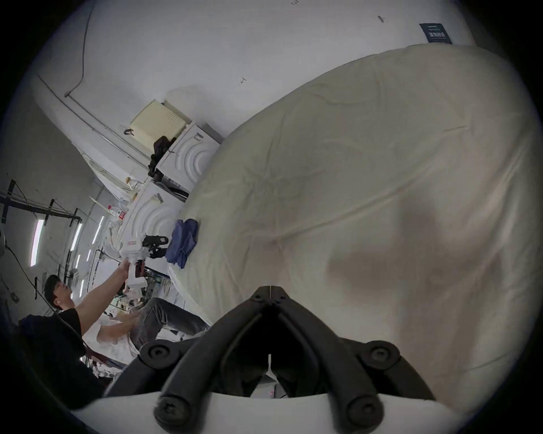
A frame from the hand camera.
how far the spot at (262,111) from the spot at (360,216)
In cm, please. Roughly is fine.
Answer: 109 cm.
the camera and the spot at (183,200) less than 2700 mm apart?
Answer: Yes.
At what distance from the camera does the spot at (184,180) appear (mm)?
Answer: 1128 mm.
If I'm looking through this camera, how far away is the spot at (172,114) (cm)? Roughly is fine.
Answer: 113 cm.
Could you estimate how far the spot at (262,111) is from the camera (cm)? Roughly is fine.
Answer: 96 cm.
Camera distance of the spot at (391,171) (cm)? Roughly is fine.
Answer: 17 cm.
